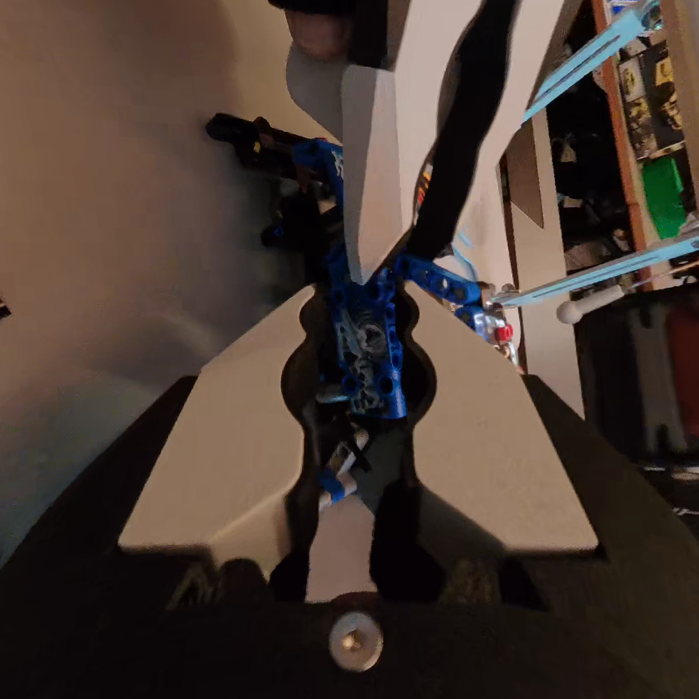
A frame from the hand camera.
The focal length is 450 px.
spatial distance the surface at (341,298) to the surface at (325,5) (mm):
86
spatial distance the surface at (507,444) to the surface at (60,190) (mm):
148
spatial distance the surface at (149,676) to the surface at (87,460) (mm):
107
